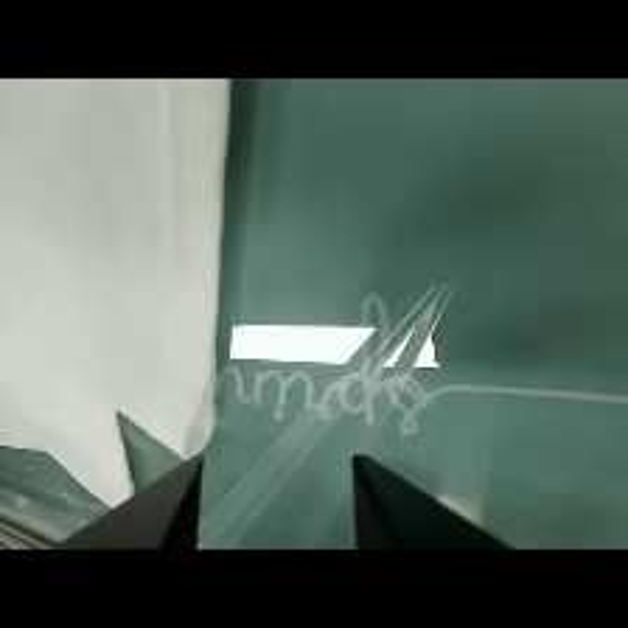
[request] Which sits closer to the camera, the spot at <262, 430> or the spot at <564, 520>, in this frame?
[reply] spot at <564, 520>
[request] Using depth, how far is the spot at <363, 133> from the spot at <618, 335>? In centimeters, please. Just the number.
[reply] 7
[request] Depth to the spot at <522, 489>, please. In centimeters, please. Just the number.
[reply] 19
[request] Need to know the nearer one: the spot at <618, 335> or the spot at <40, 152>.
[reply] spot at <618, 335>
